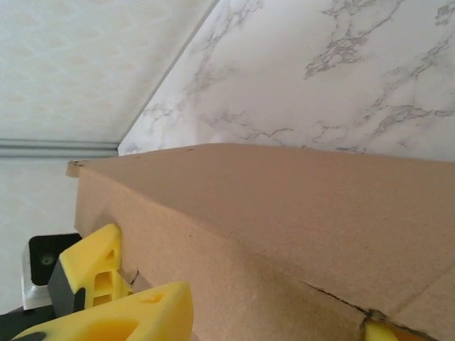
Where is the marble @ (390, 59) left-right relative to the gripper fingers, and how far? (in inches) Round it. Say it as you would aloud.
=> Four inches right
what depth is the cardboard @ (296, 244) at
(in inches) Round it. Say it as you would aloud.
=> Four inches
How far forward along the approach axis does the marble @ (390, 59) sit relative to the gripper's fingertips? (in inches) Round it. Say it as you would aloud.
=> Seven inches
